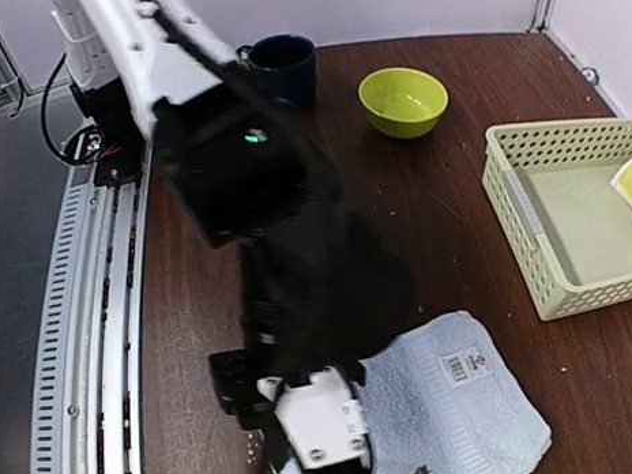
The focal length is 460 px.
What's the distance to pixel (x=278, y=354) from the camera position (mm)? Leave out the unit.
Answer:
276
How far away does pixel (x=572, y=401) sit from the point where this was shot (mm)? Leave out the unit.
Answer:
377
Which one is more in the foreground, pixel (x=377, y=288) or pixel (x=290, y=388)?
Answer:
pixel (x=377, y=288)
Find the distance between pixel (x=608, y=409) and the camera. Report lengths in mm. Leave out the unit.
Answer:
367
